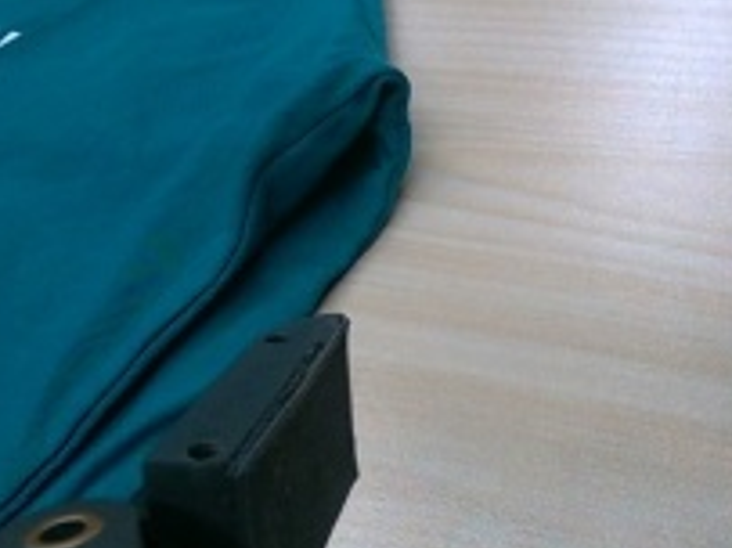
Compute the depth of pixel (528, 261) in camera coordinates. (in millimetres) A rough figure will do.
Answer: 164
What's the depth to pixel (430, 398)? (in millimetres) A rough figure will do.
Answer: 145
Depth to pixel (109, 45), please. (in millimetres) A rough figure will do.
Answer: 260
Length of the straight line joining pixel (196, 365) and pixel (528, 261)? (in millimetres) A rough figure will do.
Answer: 69
